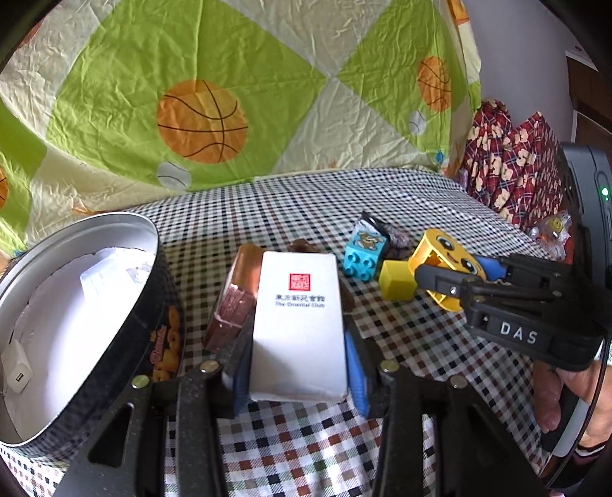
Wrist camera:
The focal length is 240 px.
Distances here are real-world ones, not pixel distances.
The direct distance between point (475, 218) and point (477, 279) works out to 344 mm.
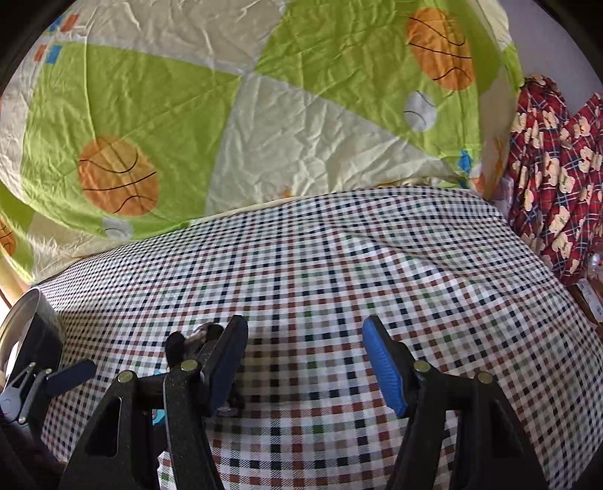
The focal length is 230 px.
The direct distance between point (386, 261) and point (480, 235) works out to 153 mm.
